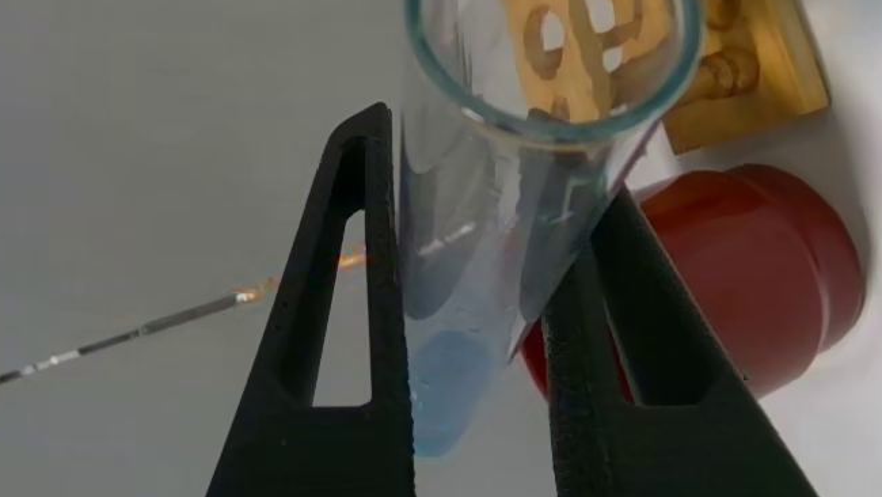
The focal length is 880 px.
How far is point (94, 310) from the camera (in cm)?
39.9
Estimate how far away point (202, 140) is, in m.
0.429
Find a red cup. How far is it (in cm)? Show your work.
Pixel: (749, 230)
Edges: (714, 171), (822, 350)
Apparent span = √((822 − 714)² + (350 − 171)²) = 209 px
Physical span ≈ 6.6 cm
Distance from the camera = focal length × physical span / apparent span = 880 × 6.6 / 209 = 27.8 cm
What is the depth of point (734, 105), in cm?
30.1
